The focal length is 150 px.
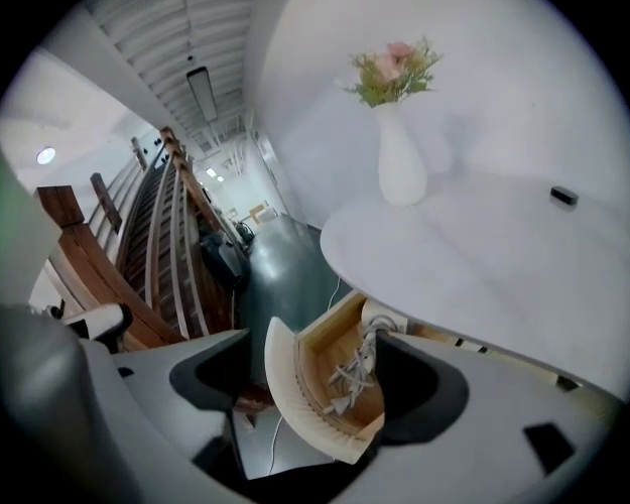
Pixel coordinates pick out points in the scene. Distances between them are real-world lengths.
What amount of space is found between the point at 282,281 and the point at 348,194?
1.048 metres

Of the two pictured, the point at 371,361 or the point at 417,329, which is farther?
the point at 417,329

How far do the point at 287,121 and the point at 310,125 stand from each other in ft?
1.419

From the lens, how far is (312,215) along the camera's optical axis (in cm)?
204.0

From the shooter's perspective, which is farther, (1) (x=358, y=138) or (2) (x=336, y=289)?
(2) (x=336, y=289)

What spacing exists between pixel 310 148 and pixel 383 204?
3.922ft

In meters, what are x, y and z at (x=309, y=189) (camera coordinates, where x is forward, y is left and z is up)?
(1.682, 0.056, 0.724)

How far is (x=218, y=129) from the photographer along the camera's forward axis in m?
2.231

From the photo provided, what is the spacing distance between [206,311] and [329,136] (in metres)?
1.499

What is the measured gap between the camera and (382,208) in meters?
0.321

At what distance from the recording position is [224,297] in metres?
1.279

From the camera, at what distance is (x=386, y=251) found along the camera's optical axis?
0.676 feet

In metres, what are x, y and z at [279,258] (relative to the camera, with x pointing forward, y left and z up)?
(2.008, 0.474, -0.087)

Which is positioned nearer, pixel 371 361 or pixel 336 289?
pixel 371 361

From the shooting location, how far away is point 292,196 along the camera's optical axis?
93.83 inches

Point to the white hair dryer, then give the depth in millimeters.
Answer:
(381, 317), 285 millimeters

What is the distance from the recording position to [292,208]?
2.788 meters

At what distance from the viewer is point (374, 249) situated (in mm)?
219
